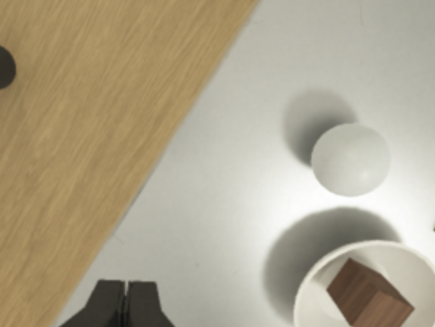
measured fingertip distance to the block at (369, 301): 23.0 cm
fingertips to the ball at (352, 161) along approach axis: 15.0 cm
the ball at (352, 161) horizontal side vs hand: right
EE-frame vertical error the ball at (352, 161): up by 1.4 cm
